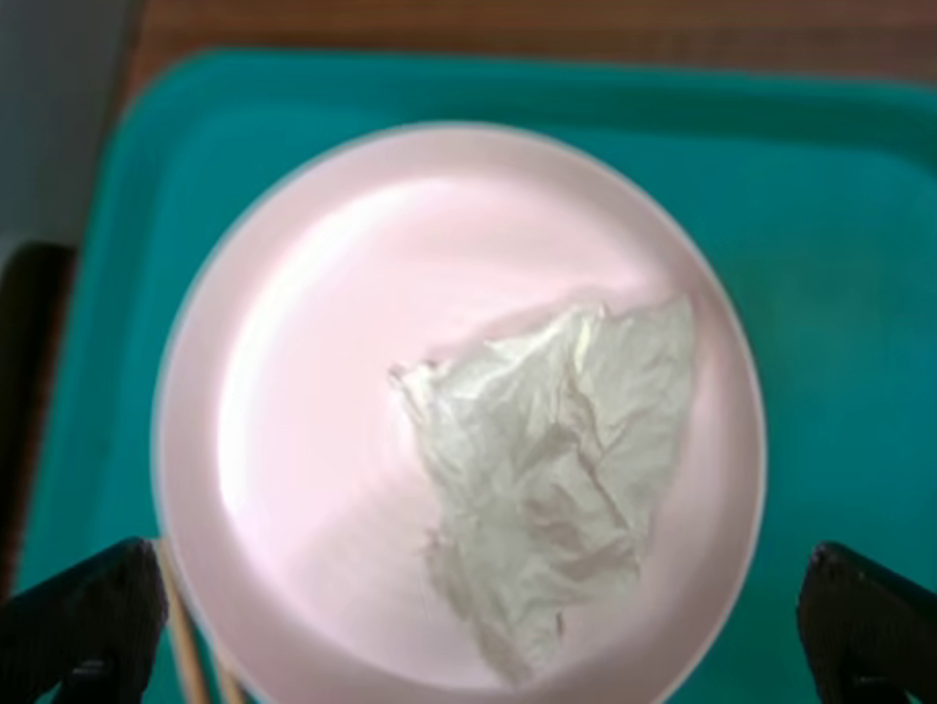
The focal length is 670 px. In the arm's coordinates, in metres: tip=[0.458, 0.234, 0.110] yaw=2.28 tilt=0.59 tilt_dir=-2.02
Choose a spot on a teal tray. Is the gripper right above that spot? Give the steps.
Teal tray: at (874, 210)
Spot straight below the gripper: (573, 485)
Gap right in the image ≈ 0.086 m
Gap up in the image ≈ 0.079 m
Image right, in the arm's axes = (cos(yaw), sin(yaw)) = (cos(2.28), sin(2.28)) = (-0.651, 0.759)
Image up, in the arm's axes = (-sin(yaw), cos(yaw)) = (-0.759, -0.651)
Move = gap right × image right + gap up × image up = 0.086 × (-0.651, 0.759) + 0.079 × (-0.759, -0.651) = (-0.116, 0.014) m
Goal = tip + move = (0.458, 0.234) + (-0.116, 0.014) = (0.342, 0.248) m
Length of the move = √((-0.116)² + 0.014²) = 0.117 m
Lined up (within 0.02 m)? 0.117 ≥ 0.02, so no
